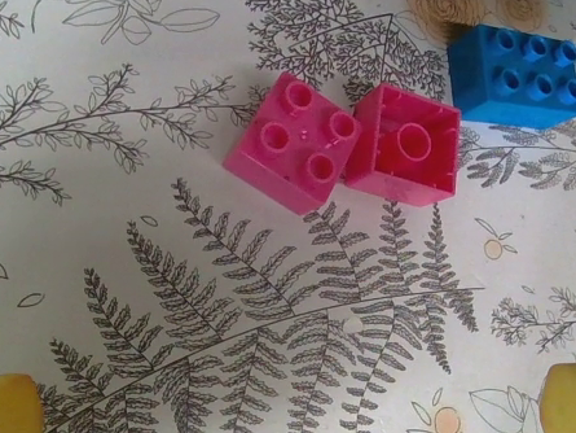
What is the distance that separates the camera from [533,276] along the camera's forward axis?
0.660ft

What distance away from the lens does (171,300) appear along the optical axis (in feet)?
0.49

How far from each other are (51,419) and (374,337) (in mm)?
101

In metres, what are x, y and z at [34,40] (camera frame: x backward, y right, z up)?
(-0.149, -0.077, 0.053)

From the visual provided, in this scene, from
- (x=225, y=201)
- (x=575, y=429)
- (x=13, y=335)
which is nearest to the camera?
(x=575, y=429)

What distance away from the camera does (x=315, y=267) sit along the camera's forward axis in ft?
0.55

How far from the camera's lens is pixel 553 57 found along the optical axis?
20.0cm

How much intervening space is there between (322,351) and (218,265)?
0.146ft

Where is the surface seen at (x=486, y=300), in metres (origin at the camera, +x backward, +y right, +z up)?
(-0.191, 0.074, -0.031)

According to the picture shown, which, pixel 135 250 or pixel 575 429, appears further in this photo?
pixel 135 250

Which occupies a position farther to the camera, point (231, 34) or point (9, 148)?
point (231, 34)

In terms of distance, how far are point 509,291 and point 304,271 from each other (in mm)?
85

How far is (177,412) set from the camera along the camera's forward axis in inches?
5.72

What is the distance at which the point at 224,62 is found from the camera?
0.17 metres

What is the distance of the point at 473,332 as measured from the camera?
18.6 centimetres

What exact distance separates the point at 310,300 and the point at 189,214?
4.8 cm

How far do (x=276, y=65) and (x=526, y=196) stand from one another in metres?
0.12

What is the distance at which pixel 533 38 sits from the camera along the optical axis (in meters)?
0.19

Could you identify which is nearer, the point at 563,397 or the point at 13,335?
the point at 563,397

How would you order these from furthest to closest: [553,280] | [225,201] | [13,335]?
[553,280] → [225,201] → [13,335]

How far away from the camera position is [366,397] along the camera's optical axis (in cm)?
16.7

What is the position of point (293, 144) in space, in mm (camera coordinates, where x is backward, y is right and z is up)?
(-153, 1, 22)

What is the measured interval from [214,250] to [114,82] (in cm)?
6.1
